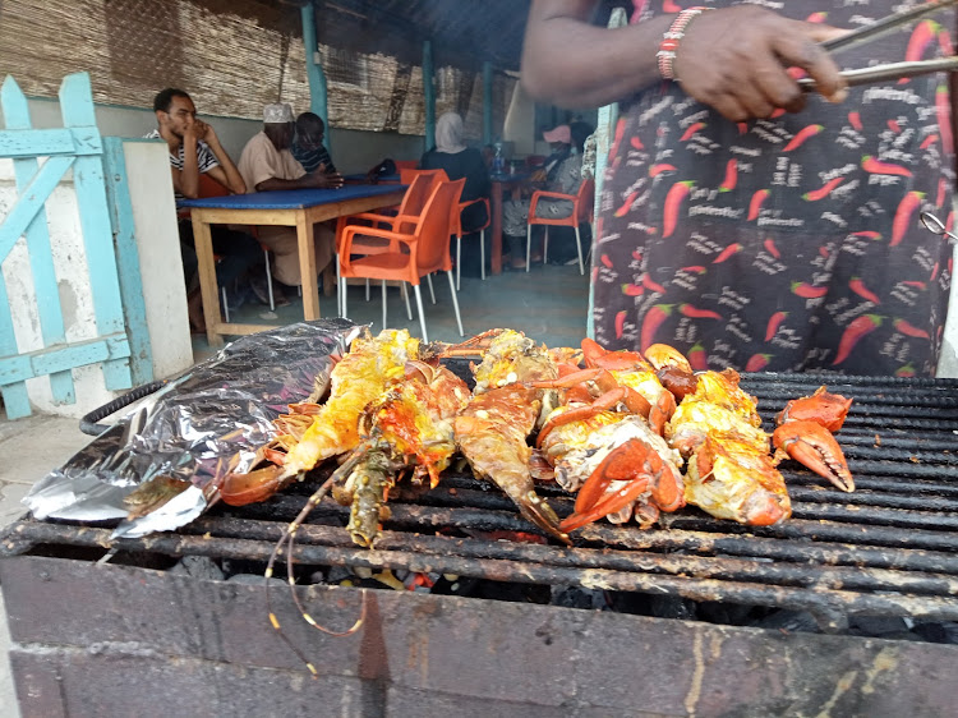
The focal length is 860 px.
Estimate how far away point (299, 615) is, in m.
0.714
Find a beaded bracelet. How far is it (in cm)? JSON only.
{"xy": [675, 40], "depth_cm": 89.2}
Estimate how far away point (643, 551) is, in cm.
73.3
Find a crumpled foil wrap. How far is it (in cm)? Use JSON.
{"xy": [194, 429], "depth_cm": 85.6}
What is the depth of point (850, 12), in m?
0.934
